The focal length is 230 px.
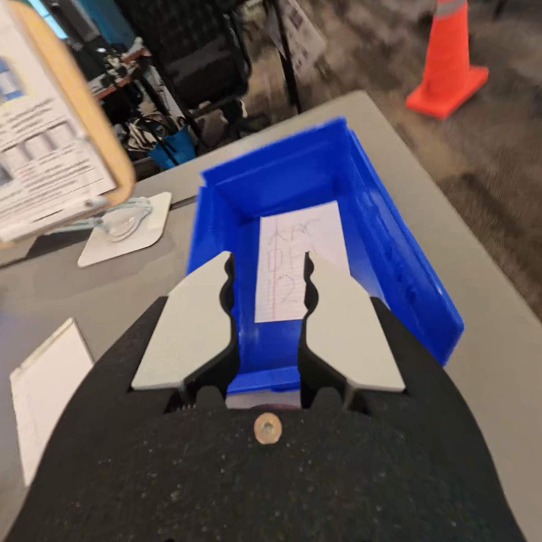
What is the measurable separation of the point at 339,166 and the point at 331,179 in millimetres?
22

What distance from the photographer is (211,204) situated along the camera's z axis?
32.8 centimetres

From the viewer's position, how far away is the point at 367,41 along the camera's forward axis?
2175 mm

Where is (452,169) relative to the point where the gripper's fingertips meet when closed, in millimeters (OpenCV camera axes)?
(926, -505, 1013)

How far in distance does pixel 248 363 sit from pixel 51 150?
0.404m

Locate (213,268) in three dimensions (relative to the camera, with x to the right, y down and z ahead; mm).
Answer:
(-27, -1, 108)

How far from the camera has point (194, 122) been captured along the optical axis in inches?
73.50

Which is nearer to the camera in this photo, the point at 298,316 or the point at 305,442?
the point at 305,442

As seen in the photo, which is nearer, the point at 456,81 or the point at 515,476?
the point at 515,476

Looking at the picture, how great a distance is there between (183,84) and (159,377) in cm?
186.5

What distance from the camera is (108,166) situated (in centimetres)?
33.1

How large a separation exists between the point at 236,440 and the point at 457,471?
46 mm

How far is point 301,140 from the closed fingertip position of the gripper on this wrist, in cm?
24.0

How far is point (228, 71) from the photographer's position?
142.4cm

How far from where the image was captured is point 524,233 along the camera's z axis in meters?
0.900

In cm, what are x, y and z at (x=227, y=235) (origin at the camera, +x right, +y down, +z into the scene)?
(-6.6, -5.4, 34.3)

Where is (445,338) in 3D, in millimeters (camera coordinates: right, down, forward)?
(120, 46, 156)

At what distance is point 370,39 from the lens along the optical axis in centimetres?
218.2

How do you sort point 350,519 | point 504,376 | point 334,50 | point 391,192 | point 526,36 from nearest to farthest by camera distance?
point 350,519, point 504,376, point 391,192, point 526,36, point 334,50

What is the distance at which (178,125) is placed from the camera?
6.539ft

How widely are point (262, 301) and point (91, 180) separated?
1.025ft

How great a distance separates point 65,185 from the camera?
13.54 inches

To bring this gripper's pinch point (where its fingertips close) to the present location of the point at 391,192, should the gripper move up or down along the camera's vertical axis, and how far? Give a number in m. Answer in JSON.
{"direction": "up", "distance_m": 0.105}

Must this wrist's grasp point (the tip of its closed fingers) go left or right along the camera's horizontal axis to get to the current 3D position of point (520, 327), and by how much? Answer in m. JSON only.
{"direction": "right", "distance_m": 0.230}

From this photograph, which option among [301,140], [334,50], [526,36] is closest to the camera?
[301,140]

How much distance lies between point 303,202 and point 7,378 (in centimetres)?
59.6

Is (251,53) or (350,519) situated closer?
(350,519)
